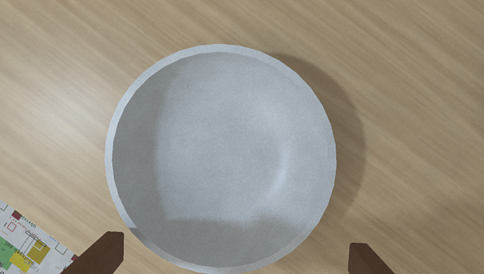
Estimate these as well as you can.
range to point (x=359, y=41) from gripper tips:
104 mm.
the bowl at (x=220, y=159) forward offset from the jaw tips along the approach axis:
23 mm.
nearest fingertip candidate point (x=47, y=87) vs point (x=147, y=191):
Point (x=147, y=191).
